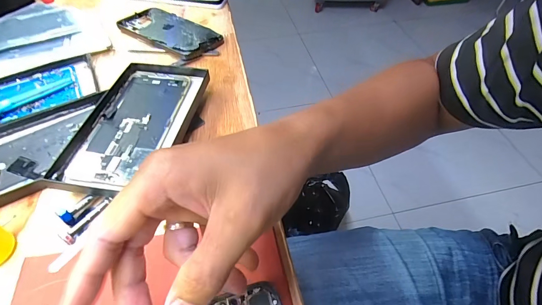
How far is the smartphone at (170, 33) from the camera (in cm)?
46.5
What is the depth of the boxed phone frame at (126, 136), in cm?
32.7
